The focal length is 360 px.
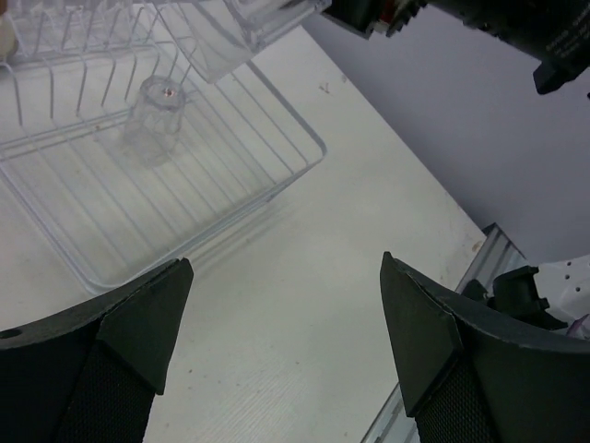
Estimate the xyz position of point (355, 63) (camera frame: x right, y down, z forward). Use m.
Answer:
(0.125, -0.369, 0.820)

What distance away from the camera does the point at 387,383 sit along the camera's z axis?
0.464m

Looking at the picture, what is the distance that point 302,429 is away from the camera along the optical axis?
386 millimetres

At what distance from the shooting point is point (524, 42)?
8.05 inches

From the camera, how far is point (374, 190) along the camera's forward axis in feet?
2.104

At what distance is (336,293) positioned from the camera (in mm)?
494

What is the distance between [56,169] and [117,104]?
0.127 meters

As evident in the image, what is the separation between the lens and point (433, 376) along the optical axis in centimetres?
8.7

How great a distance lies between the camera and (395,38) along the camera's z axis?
74.2cm

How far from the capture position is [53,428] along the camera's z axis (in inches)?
2.83

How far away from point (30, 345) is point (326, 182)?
21.24 inches

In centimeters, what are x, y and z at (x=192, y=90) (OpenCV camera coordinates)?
(-16.5, -20.3, 54.4)

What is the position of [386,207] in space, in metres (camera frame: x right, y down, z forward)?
(0.151, -0.030, 0.634)

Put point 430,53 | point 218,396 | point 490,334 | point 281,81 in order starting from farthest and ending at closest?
point 430,53, point 281,81, point 218,396, point 490,334

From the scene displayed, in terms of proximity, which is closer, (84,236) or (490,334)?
(490,334)

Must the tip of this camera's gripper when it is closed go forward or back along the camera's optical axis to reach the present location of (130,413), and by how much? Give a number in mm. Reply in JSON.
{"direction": "back", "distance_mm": 49}

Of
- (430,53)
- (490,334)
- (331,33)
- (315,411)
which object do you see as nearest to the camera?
(490,334)

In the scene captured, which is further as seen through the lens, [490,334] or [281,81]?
[281,81]

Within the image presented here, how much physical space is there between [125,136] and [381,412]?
470 mm

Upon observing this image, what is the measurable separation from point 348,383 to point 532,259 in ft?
1.841

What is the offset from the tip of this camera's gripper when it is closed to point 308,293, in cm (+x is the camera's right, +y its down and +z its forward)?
(1.8, 6.7, 32.3)

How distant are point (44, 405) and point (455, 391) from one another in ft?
0.267

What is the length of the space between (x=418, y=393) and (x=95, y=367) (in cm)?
8.4

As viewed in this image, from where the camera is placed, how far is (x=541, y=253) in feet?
2.456

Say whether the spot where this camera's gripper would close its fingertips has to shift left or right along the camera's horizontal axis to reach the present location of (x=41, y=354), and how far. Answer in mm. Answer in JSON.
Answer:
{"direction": "left", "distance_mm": 40}

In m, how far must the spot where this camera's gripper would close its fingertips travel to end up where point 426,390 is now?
0.071

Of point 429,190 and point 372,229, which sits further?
point 429,190
